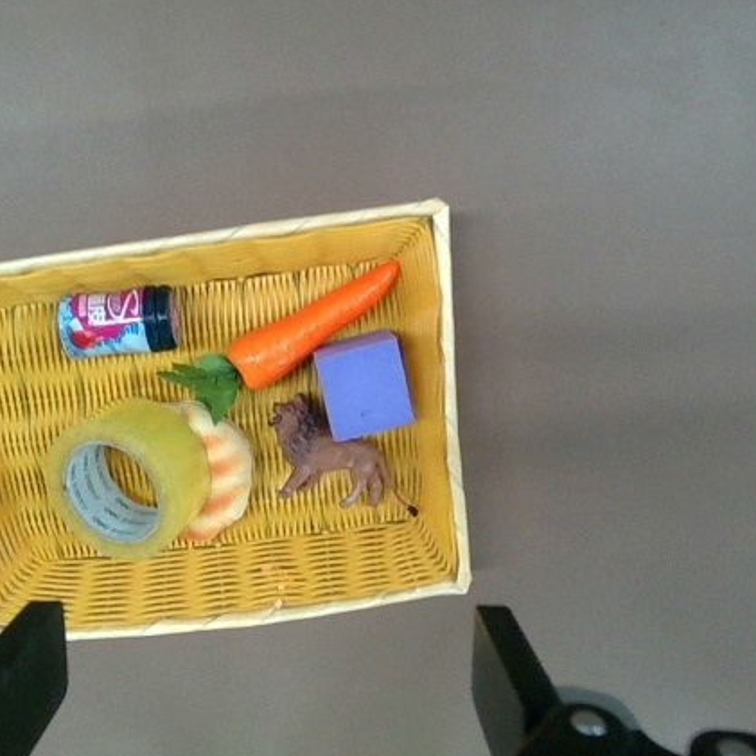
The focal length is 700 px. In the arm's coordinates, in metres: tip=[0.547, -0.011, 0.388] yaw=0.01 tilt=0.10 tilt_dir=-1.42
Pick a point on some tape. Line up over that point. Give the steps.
Tape: pixel (115, 474)
Spot straight below the gripper: (295, 349)
Offset right in the picture ≈ -0.148 m
Offset up in the picture ≈ -0.109 m
Picture right, in the arm's axes = (cos(yaw), sin(yaw)) = (cos(0.01), sin(0.01)) = (1.000, 0.010)
Picture up, in the arm's axes = (-sin(yaw), cos(yaw)) = (-0.010, 1.000)
Move = offset right × picture right + offset up × picture up = -0.148 × (1.000, 0.010) + (-0.109) × (-0.010, 1.000) = (-0.147, -0.110) m
Goal = tip + move = (0.547, -0.011) + (-0.147, -0.110) = (0.400, -0.121) m
Length of the move = √((-0.147)² + (-0.110)²) = 0.184 m
Lined up to begin with (within 0.02 m)? 0.184 ≥ 0.02, so no
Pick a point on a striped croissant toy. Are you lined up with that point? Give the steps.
Striped croissant toy: pixel (221, 474)
Spot straight below the gripper: (295, 349)
Offset right in the picture ≈ -0.058 m
Offset up in the picture ≈ -0.095 m
Picture right, in the arm's axes = (cos(yaw), sin(yaw)) = (cos(0.01), sin(0.01)) = (1.000, 0.010)
Picture up, in the arm's axes = (-sin(yaw), cos(yaw)) = (-0.010, 1.000)
Move = offset right × picture right + offset up × picture up = -0.058 × (1.000, 0.010) + (-0.095) × (-0.010, 1.000) = (-0.057, -0.096) m
Goal = tip + move = (0.547, -0.011) + (-0.057, -0.096) = (0.490, -0.107) m
Length of the move = √((-0.057)² + (-0.096)²) = 0.112 m
Lined up (within 0.02 m)? 0.112 ≥ 0.02, so no
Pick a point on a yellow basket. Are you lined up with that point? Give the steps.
Yellow basket: pixel (446, 403)
Spot straight below the gripper: (295, 349)
Offset right in the picture ≈ 0.106 m
Offset up in the picture ≈ -0.034 m
Picture right, in the arm's axes = (cos(yaw), sin(yaw)) = (cos(0.01), sin(0.01)) = (1.000, 0.010)
Picture up, in the arm's axes = (-sin(yaw), cos(yaw)) = (-0.010, 1.000)
Move = offset right × picture right + offset up × picture up = 0.106 × (1.000, 0.010) + (-0.034) × (-0.010, 1.000) = (0.106, -0.033) m
Goal = tip + move = (0.547, -0.011) + (0.106, -0.033) = (0.653, -0.044) m
Length of the move = √(0.106² + (-0.033)²) = 0.111 m
Lined up (within 0.02 m)? 0.111 ≥ 0.02, so no
